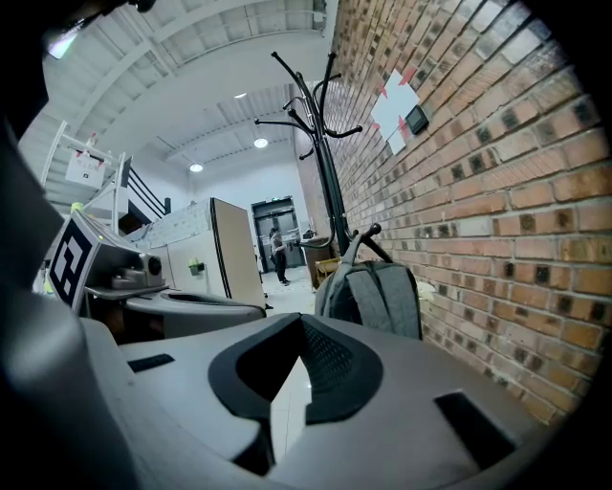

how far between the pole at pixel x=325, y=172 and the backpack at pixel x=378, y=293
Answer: roughly 1.1 ft
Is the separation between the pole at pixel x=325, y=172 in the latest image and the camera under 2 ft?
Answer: yes
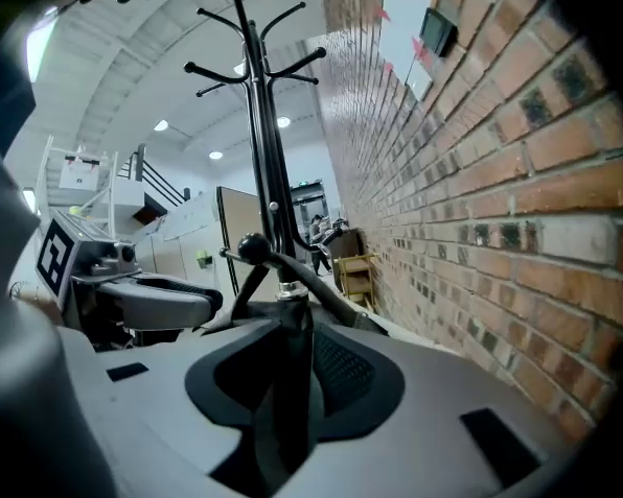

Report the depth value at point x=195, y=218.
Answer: roughly 5.0 ft
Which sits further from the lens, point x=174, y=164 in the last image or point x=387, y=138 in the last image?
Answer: point x=174, y=164 in the last image
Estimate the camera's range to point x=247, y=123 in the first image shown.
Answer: roughly 11.3 ft
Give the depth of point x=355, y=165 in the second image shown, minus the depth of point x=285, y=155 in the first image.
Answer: -10.9 ft
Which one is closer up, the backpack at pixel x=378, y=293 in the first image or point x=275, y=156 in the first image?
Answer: the backpack at pixel x=378, y=293 in the first image
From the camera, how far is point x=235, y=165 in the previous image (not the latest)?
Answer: roughly 15.3 ft
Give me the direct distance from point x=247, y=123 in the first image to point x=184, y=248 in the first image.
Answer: roughly 13.8 ft
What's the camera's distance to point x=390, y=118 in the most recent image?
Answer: roughly 1.6 ft
